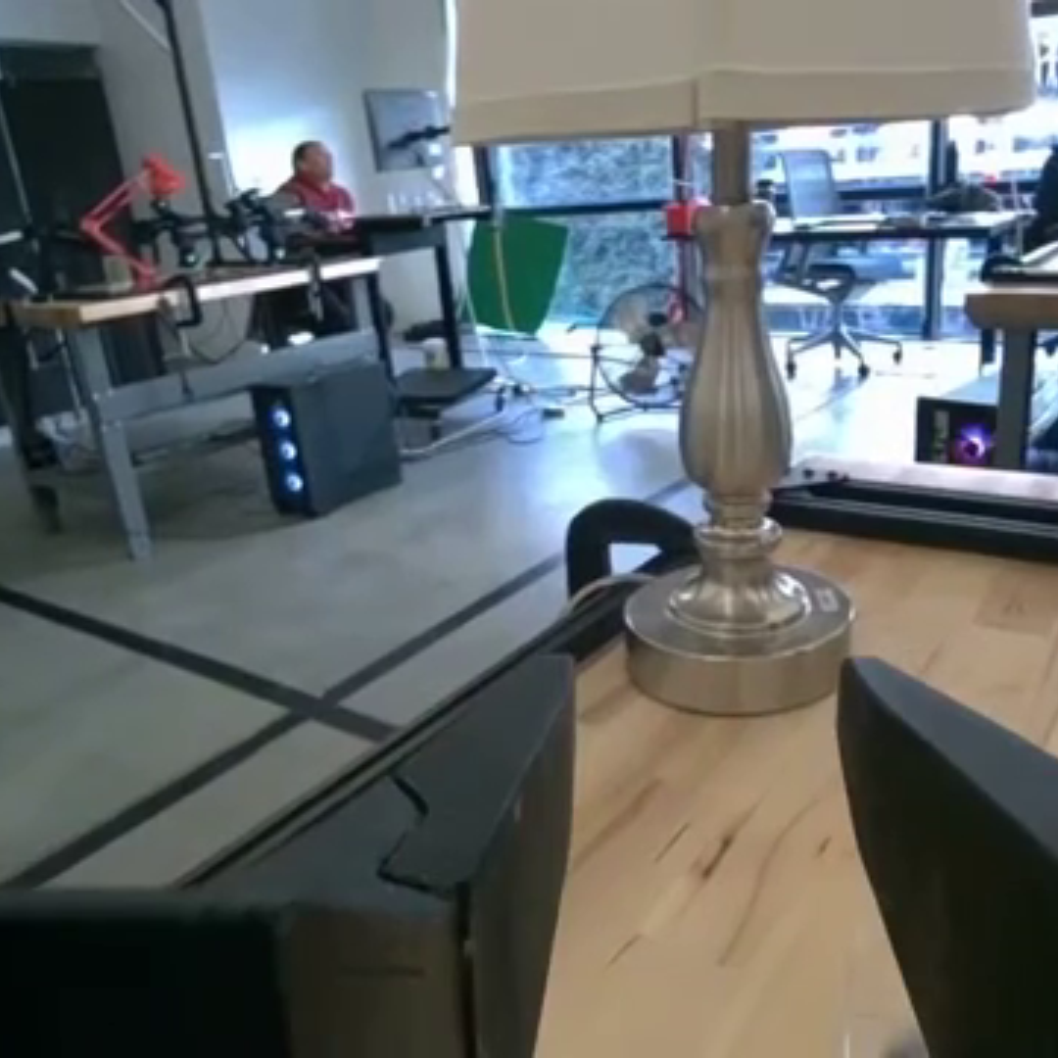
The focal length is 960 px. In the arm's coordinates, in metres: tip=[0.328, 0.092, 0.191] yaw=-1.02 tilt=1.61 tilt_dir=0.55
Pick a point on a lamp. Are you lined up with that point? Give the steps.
Lamp: pixel (577, 69)
Going straight down, the gripper lands: below the image
Gap right in the image ~ -0.019 m
Gap up in the image ~ 0.275 m
Image right, in the arm's axes = (cos(yaw), sin(yaw)) = (cos(-1.02), sin(-1.02)) = (0.523, -0.852)
Image up, in the arm's axes = (-sin(yaw), cos(yaw)) = (0.852, 0.523)
Move = gap right * image right + gap up * image up = -0.019 * (0.523, -0.852) + 0.275 * (0.852, 0.523) = (0.224, 0.160) m
Target = tip + move = (0.328, 0.092) + (0.224, 0.160) = (0.552, 0.252) m
Length of the move = sqrt(0.224**2 + 0.160**2) = 0.275 m
Lined up (within 0.02 m)? 0.275 >= 0.02, so no
